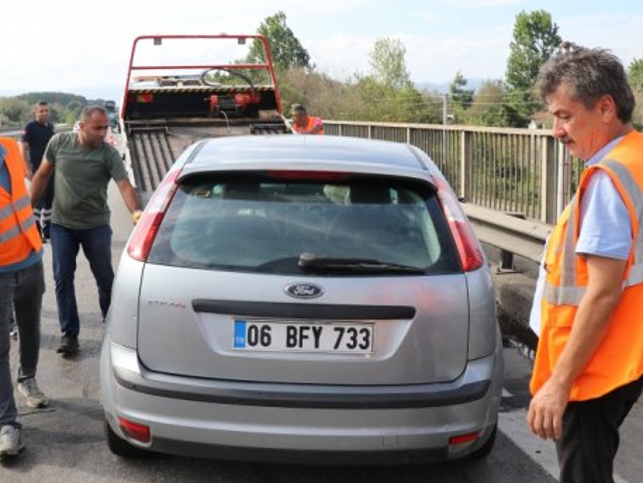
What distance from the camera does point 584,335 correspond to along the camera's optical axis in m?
2.55

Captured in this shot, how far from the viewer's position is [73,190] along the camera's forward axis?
6.27 meters

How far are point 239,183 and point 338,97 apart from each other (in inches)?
1430

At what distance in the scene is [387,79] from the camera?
199 ft

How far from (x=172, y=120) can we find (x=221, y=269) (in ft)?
27.6

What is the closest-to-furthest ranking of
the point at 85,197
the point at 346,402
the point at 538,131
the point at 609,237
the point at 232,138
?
the point at 609,237 < the point at 346,402 < the point at 232,138 < the point at 85,197 < the point at 538,131

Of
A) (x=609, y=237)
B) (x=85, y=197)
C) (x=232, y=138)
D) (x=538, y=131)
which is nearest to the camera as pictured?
(x=609, y=237)

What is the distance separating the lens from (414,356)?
11.8ft

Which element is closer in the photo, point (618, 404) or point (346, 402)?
point (618, 404)

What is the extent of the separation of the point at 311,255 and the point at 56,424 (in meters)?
2.11

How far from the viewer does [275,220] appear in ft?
12.6

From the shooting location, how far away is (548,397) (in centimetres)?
262

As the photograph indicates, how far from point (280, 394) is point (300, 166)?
3.30 ft

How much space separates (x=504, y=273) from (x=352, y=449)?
5.08m

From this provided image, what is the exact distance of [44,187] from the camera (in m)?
6.34

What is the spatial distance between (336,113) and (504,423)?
31649 millimetres

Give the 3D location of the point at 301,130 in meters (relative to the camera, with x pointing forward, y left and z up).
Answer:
(11.62, 0.26, 1.44)

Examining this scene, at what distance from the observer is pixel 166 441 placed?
145 inches

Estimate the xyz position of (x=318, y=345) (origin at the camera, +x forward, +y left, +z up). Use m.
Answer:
(3.58, 0.01, -0.41)

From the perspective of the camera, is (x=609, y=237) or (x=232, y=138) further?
(x=232, y=138)

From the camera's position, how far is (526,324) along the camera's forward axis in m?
6.93

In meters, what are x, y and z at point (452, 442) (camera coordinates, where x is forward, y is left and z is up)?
(3.69, -0.53, -0.82)
